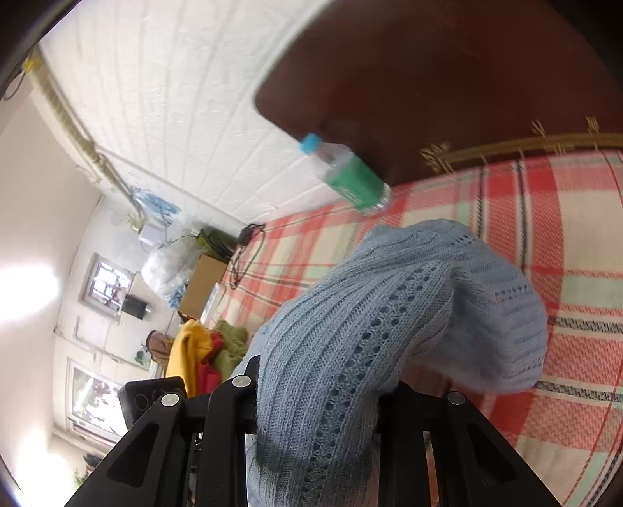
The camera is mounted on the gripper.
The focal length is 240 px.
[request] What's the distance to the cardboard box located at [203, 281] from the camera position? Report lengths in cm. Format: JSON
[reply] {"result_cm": 108.4}
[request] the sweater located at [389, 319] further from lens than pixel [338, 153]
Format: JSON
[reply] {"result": false}
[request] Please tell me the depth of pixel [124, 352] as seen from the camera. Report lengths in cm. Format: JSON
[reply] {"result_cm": 171.0}
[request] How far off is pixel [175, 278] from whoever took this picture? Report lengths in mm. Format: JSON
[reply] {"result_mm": 1099}
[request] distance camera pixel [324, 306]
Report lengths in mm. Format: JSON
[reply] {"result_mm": 83}
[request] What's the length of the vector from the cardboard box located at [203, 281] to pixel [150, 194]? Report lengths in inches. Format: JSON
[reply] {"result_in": 21.8}
